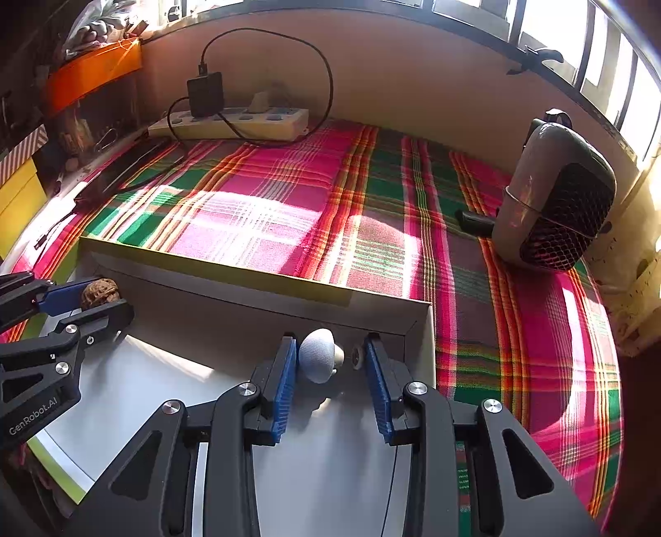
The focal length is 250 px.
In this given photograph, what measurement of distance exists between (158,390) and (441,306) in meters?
0.18

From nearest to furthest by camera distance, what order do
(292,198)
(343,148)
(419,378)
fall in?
(419,378) → (292,198) → (343,148)

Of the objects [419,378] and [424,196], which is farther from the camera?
[424,196]

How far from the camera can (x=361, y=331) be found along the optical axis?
0.447 ft

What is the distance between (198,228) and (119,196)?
147mm

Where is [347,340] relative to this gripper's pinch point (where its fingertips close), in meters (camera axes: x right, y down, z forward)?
(0.009, -0.002, 0.003)

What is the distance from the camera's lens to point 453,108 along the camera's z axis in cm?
28.9

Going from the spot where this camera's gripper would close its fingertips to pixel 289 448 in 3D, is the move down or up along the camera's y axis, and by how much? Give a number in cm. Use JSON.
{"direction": "down", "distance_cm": 4.3}

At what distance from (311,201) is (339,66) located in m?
0.27

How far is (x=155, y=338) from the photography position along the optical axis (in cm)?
12.0

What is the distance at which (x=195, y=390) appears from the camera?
108 millimetres

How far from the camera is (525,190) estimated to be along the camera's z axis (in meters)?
0.14

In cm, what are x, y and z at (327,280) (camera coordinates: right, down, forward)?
(-0.1, 0.2, 15.8)

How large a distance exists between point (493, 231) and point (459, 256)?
0.149 feet

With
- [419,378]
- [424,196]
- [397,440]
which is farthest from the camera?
[424,196]

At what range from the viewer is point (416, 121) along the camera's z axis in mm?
327

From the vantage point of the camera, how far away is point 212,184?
0.21 metres

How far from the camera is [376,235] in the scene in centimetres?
18.7

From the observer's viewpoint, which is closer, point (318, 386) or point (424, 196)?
point (318, 386)

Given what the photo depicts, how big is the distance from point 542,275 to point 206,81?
1.537 ft

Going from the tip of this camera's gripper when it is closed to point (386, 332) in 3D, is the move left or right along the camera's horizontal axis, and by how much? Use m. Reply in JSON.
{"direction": "right", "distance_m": 0.031}

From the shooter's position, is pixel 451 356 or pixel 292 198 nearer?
pixel 451 356

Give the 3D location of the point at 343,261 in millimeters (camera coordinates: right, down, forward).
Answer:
(10, -11, 169)

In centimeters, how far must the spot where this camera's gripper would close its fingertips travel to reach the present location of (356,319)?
2.0

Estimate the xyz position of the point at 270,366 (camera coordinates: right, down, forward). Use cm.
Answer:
(-2.2, 3.3, 8.9)

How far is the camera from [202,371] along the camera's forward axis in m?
0.12
